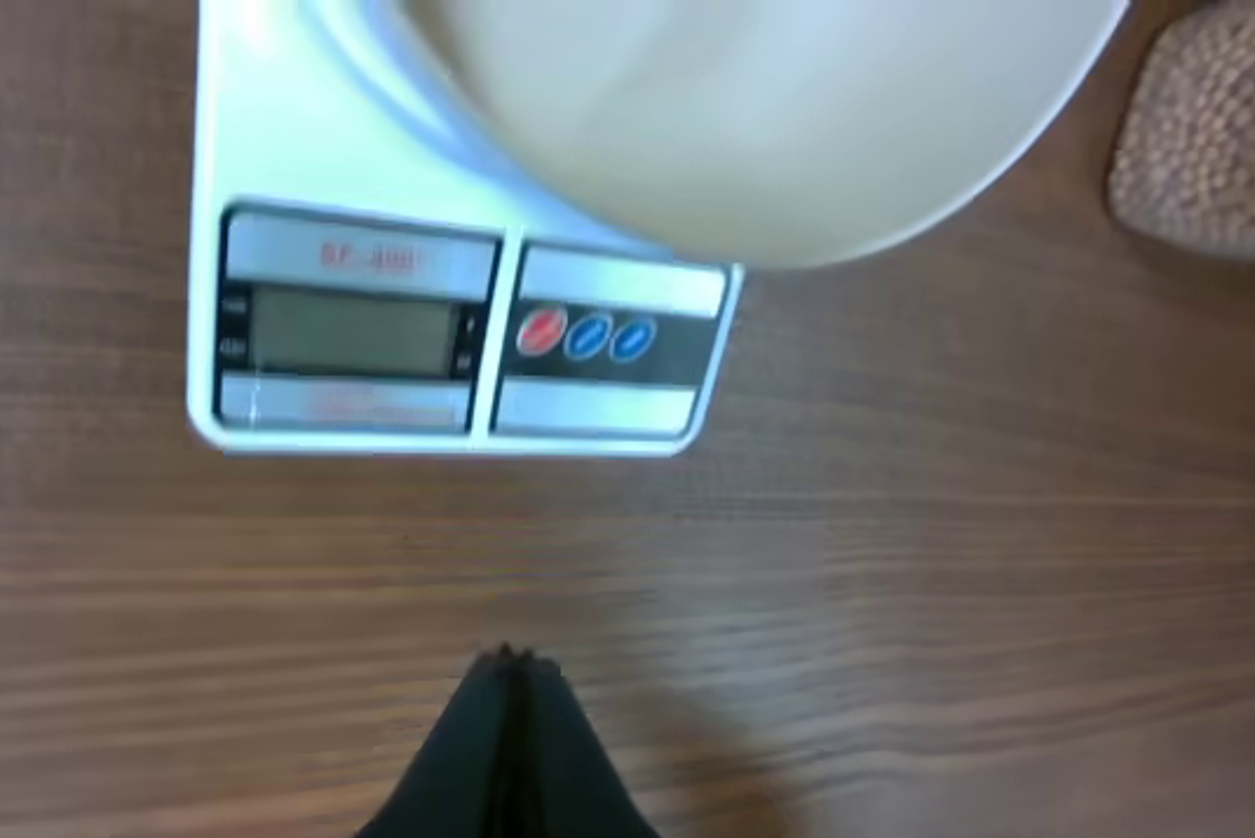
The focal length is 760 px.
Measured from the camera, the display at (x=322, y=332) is 7.4 inches away.
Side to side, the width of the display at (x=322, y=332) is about 0.8 inches.
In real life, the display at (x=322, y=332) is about 2.0 inches long.
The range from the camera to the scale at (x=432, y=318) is 7.7 inches.
